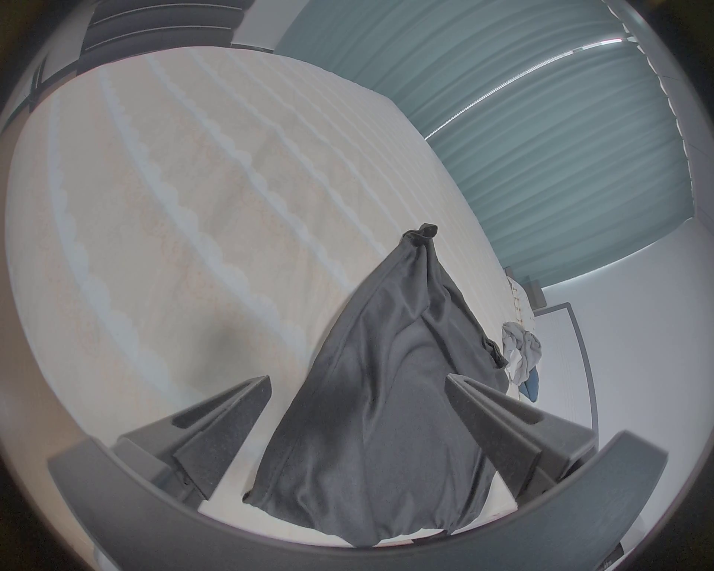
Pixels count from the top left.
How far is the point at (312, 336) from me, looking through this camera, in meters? Roughly 0.145 m from the viewpoint.
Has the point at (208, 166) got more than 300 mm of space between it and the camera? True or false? False.
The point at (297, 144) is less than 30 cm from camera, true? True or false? True.
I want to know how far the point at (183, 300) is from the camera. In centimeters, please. The camera is 9.3 cm from the point at (183, 300).
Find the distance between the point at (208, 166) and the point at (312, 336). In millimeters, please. Approximately 167 mm.
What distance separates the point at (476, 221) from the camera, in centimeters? Depth: 102.3 cm.
